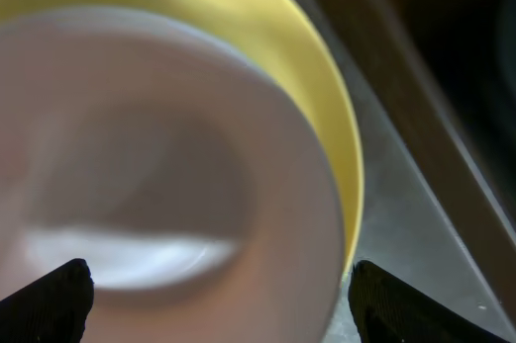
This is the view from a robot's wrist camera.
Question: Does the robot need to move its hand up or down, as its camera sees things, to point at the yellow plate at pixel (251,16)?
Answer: Up.

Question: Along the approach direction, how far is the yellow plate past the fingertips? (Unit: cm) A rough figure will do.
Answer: Approximately 6 cm.

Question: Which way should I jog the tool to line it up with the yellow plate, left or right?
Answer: Right.

